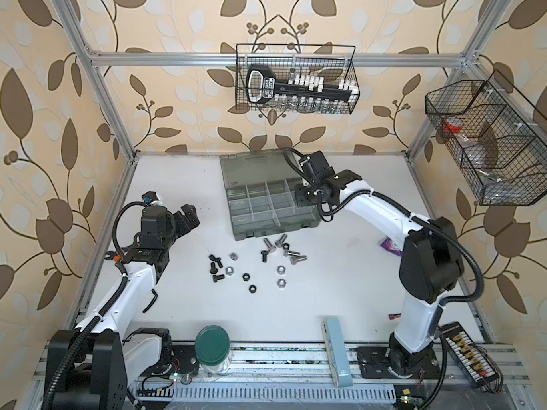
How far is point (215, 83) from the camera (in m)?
1.01
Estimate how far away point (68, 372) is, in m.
0.43
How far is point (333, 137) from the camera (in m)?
1.20
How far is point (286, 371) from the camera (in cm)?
74.5
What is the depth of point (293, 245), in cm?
95.9
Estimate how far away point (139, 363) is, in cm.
55.1
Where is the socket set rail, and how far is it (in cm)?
(295, 93), 85.8 cm
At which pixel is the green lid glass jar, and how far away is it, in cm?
(212, 345), 68.6 cm
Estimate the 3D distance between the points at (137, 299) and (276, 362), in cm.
44.0
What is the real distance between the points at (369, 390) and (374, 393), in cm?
1.3
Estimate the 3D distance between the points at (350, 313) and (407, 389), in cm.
20.7
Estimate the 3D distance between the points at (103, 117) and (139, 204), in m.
0.51
